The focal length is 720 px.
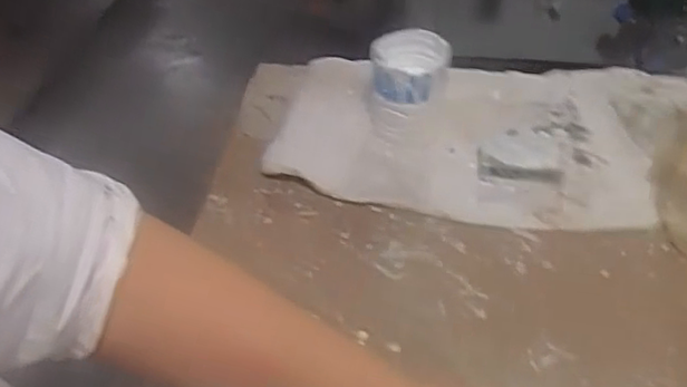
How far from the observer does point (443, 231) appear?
1.926 ft

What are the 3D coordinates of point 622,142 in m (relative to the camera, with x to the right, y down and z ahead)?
(0.251, -0.046, 0.640)

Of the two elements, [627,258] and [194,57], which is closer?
[627,258]

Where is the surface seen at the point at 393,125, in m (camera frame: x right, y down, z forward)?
(0.046, -0.063, 0.658)

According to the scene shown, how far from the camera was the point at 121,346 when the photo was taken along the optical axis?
0.369m

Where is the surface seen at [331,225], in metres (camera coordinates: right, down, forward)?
(-0.010, 0.027, 0.600)

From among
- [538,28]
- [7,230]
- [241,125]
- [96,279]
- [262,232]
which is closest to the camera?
[7,230]

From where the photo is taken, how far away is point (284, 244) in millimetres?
588

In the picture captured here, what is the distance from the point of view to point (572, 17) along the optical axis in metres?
1.604

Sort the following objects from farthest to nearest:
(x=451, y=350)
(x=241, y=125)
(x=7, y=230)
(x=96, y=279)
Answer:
1. (x=241, y=125)
2. (x=451, y=350)
3. (x=96, y=279)
4. (x=7, y=230)

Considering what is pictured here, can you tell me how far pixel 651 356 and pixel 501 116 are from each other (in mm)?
267

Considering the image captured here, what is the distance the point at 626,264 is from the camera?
553 millimetres

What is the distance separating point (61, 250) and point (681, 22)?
1459 mm

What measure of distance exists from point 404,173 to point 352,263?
0.336ft

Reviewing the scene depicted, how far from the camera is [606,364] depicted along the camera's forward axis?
49.8 cm

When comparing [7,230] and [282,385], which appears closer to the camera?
[7,230]

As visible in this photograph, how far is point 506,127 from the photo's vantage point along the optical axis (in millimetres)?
666

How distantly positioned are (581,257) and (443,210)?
0.382 feet

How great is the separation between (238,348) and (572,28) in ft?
4.773

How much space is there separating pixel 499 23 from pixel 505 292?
4.116 ft

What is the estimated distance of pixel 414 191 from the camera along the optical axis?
611 mm

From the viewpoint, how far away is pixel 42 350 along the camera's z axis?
34.4cm

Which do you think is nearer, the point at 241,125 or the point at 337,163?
the point at 337,163
